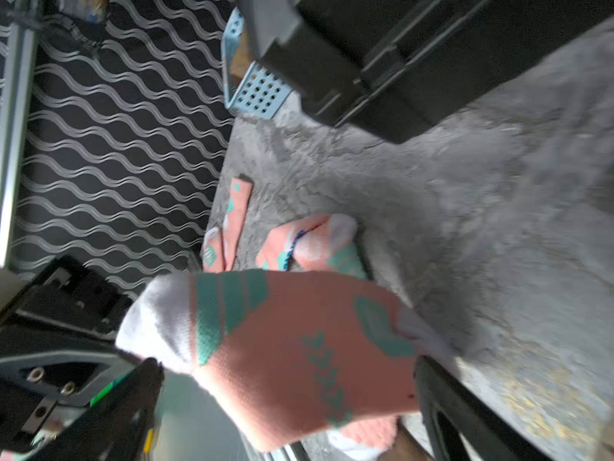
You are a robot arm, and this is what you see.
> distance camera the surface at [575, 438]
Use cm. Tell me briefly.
Its depth is about 15.7 cm.
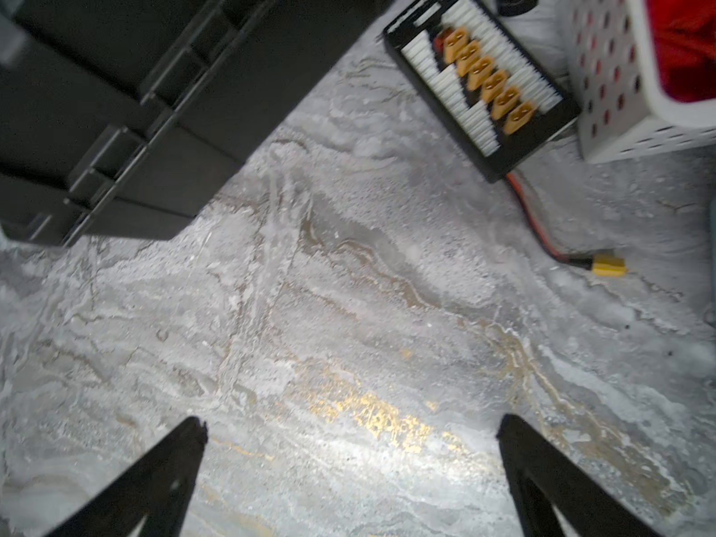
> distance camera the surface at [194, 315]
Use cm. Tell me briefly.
Its depth is about 28.8 cm.
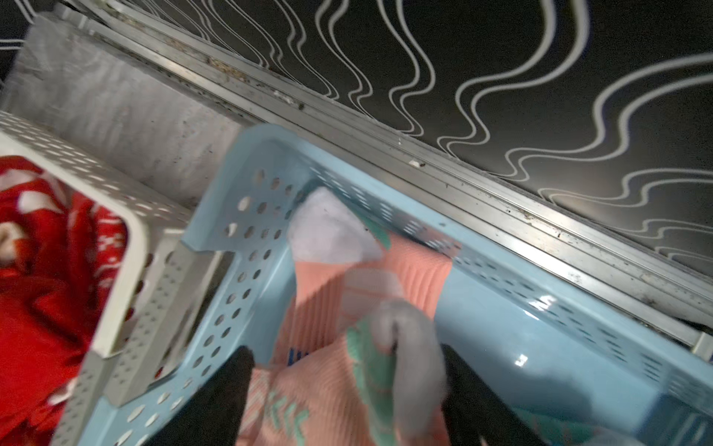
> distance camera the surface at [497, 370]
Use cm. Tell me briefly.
Its depth is about 15.7 cm.
